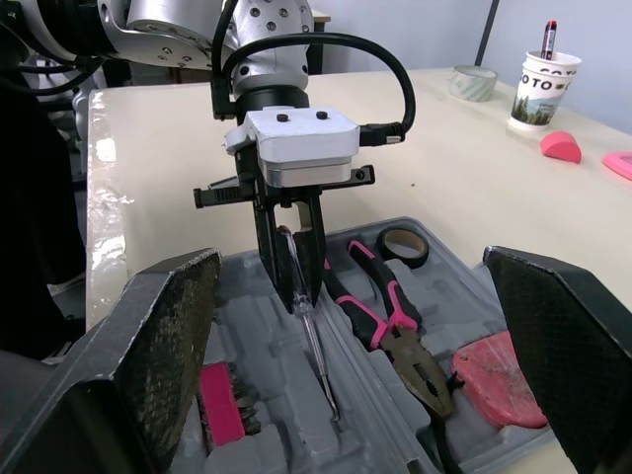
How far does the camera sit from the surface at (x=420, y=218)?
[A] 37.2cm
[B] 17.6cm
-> [A] 37.2cm
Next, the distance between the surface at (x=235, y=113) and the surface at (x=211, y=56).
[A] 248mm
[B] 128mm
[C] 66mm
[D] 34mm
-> [D] 34mm
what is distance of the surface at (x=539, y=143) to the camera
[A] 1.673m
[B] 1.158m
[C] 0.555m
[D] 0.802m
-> [C] 0.555m
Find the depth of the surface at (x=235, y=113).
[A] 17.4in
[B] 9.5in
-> [B] 9.5in
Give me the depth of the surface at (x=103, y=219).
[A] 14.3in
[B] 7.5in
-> [A] 14.3in
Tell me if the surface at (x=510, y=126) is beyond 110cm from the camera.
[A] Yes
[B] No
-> [B] No
